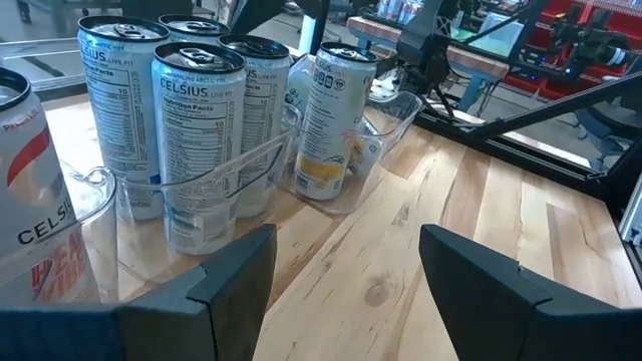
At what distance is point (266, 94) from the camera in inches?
9.58

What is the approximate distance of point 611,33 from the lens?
1184mm

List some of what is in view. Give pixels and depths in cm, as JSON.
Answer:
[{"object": "bins", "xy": [346, 195], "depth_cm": 38.4}]

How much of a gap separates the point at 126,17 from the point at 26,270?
186 mm

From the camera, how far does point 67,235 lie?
150 millimetres

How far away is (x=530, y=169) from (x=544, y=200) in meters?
0.087

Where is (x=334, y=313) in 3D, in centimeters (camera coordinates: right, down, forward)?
(0.9, 10.3, 25.5)

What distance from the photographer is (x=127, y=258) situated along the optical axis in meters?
0.256

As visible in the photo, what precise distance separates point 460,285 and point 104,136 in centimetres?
25.5

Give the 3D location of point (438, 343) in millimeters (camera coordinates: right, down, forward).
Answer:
(90, 125, 252)

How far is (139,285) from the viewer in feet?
0.787

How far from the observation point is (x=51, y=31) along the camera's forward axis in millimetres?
2851

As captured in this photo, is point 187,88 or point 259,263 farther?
point 187,88

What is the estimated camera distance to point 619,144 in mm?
2135

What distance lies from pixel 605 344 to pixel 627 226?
1.784ft

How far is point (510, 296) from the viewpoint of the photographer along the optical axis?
6.3cm

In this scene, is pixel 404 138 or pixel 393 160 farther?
pixel 404 138
